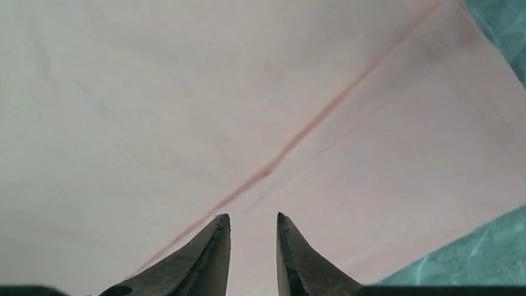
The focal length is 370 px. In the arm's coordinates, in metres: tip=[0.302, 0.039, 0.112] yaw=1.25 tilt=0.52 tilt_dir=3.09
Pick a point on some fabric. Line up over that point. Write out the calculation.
Fabric: pixel (192, 78)
Spot straight below the gripper: (282, 149)
Gap right in the image ~ -0.057 m
Gap up in the image ~ 0.045 m
Image right, in the arm's axes = (cos(yaw), sin(yaw)) = (cos(1.25), sin(1.25)) = (0.315, 0.949)
Image up, in the arm's axes = (-sin(yaw), cos(yaw)) = (-0.949, 0.315)
Move = gap right * image right + gap up * image up = -0.057 * (0.315, 0.949) + 0.045 * (-0.949, 0.315) = (-0.061, -0.040) m
Goal = tip + move = (0.302, 0.039) + (-0.061, -0.040) = (0.241, -0.001) m
Distance to move = sqrt((-0.061)**2 + (-0.040)**2) = 0.073 m
Lined up before moving (within 0.02 m)? 0.073 >= 0.02, so no
